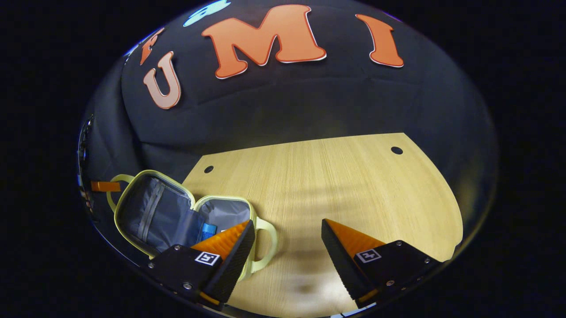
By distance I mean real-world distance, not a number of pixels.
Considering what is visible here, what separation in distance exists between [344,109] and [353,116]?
59mm

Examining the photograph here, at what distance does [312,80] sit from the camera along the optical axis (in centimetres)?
38.4

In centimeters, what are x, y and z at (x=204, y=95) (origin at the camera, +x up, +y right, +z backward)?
(29.3, -30.2, -42.6)

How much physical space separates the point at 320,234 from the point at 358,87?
530 mm

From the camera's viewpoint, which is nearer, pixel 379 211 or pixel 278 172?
pixel 379 211

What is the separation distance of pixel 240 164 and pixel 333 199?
406 mm

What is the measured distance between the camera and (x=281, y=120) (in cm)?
52.7

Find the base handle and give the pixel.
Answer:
(267, 247)

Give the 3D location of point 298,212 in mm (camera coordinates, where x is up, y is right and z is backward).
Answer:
(-151, 41, -360)

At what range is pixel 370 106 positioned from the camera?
1.413 feet

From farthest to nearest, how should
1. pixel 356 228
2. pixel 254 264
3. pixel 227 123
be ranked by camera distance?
pixel 227 123 > pixel 356 228 > pixel 254 264

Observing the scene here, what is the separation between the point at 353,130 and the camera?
537 millimetres

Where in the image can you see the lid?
[150,211]

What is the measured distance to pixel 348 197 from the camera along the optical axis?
1.177 ft

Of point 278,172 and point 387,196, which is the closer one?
point 387,196

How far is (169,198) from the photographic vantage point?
0.337 m

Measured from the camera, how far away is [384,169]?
1.294 ft

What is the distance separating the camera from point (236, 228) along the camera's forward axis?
0.405ft

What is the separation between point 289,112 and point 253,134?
0.193 m

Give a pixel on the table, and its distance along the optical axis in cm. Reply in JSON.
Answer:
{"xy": [353, 185], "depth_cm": 38.4}
